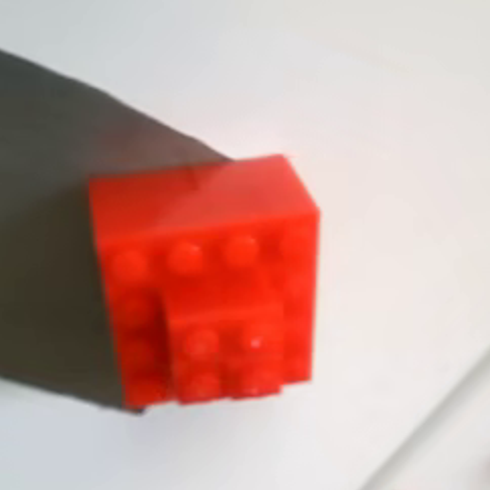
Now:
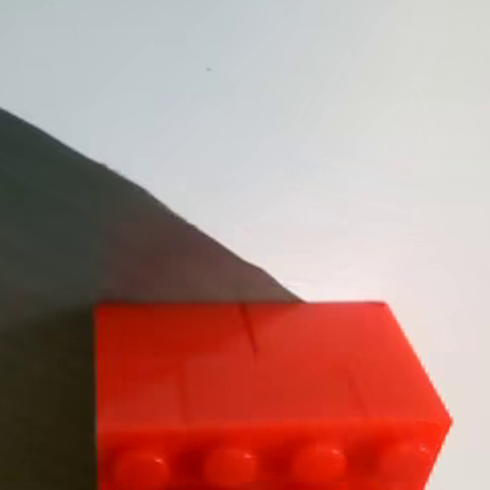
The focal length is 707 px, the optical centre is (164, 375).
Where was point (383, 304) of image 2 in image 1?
[283, 155]
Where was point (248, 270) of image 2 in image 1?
[188, 141]
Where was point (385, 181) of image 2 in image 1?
[263, 61]
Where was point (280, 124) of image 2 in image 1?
[184, 33]
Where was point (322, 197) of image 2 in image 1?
[224, 79]
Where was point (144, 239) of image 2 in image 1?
[113, 128]
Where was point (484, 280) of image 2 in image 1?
[352, 123]
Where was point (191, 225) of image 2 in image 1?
[141, 113]
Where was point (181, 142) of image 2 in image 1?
[123, 56]
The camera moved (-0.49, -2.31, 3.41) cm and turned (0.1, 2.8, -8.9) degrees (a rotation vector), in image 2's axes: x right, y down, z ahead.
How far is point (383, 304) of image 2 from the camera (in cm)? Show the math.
Match in image 1: (283, 155)
Lens distortion: small
With the camera's turn undone = (283, 155) rotated by (-0.1, -2.8, 8.9) degrees = (280, 176)
Parallax in y = 176 - 304 = -128 px
Pixels from centre = 176 - 375 = -199 px
Depth = (focal length * move down - pixels from centre * move ahead) / parallax = (707 * (-2.31) - (-199) * 3.41) / (-128) = (-1633.17 - (-678.59)) / (-128) = -954.58 / (-128) = 7.5 cm
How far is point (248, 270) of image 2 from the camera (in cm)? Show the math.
Match in image 1: (188, 141)
Lens distortion: small
With the camera's turn undone = (188, 141) rotated by (-0.1, -2.8, 8.9) degrees = (189, 147)
Parallax in y = 147 - 270 = -123 px
Pixels from centre = 147 - 375 = -228 px
Depth = (focal length * move down - pixels from centre * move ahead) / parallax = (707 * (-2.31) - (-228) * 3.41) / (-123) = (-1633.17 - (-777.48)) / (-123) = -855.69 / (-123) = 7.0 cm
